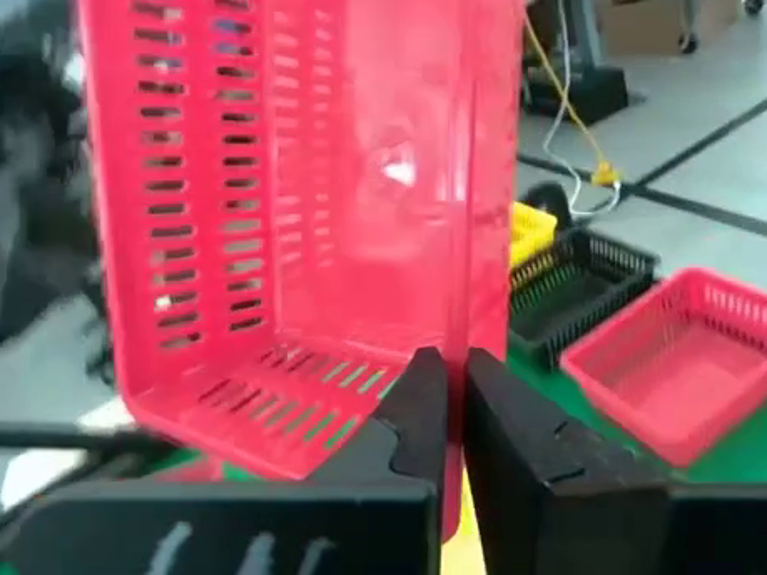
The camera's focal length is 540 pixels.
**Does the red basket at x=697, y=351 measure less than 6 centimetres in width? True or false?**
false

**Which horizontal direction in the frame leads the yellow basket at x=533, y=223 to the red basket at x=697, y=351?**
right

**In the picture, does the path from the red basket at x=697, y=351 to the yellow basket at x=533, y=223 go down or up?**
up

